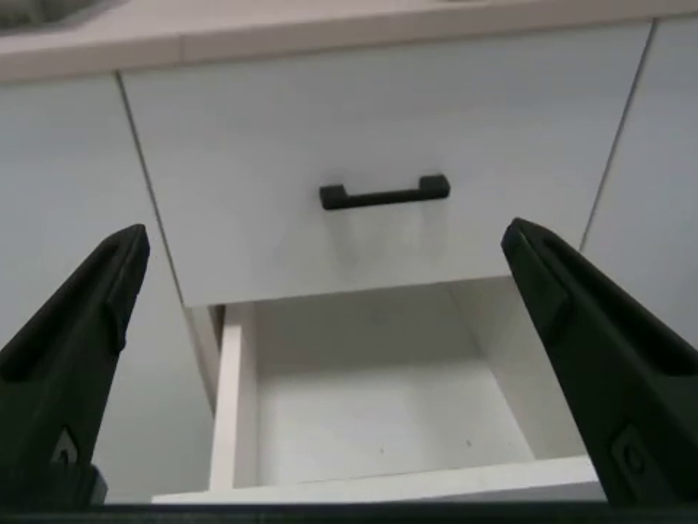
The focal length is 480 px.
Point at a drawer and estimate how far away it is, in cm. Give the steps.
Pixel: (492, 111)
Endpoints: (153, 190), (610, 145)
Apparent size = sqrt((610 - 153)^2 + (190 - 145)^2) = 459 px
True size ≈ 35.8 cm
Depth = focal length * true size / apparent size = 480 * 35.8 / 459 = 37.4 cm
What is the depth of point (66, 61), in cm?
29.3
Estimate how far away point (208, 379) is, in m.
0.492
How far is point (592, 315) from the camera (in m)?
0.094
